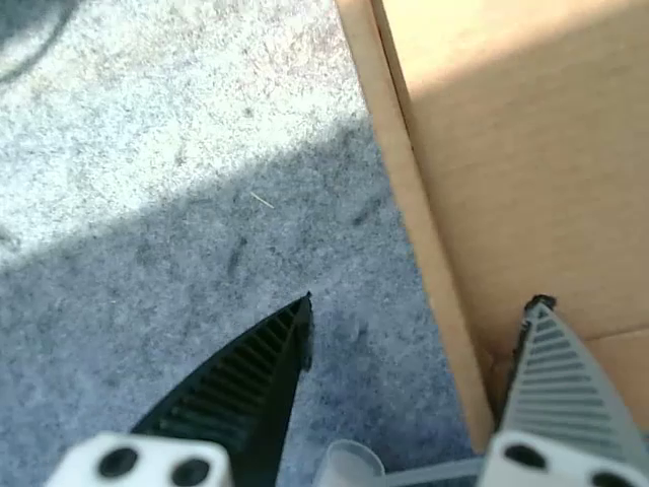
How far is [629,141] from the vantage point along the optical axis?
118 millimetres

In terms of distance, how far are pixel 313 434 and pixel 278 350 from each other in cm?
4.5

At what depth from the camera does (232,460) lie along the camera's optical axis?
79mm

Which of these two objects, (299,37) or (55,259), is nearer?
(299,37)

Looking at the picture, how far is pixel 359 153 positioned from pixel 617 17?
2.86 inches

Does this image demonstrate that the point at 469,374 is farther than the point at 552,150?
No

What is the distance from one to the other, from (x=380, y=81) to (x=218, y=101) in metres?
0.062

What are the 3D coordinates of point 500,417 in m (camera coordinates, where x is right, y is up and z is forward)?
(0.033, -0.032, 0.085)

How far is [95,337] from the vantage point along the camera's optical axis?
0.149 m

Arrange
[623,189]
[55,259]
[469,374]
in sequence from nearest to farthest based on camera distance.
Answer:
[469,374] → [623,189] → [55,259]

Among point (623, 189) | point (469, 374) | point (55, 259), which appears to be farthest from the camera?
point (55, 259)

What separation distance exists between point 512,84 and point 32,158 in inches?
5.66

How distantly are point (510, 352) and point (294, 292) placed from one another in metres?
0.063

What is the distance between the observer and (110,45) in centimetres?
13.6

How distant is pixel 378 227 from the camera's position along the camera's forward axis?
0.131m

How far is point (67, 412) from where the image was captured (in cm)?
15.5

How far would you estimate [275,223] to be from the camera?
5.33 inches

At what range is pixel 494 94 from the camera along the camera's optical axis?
0.121m

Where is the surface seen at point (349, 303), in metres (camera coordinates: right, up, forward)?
(0.008, -0.018, 0.135)

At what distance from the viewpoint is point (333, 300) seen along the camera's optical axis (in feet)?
0.446

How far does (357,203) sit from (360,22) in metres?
0.053

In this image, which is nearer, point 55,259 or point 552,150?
point 552,150

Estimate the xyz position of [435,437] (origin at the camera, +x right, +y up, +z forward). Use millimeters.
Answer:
(33, -58, 137)
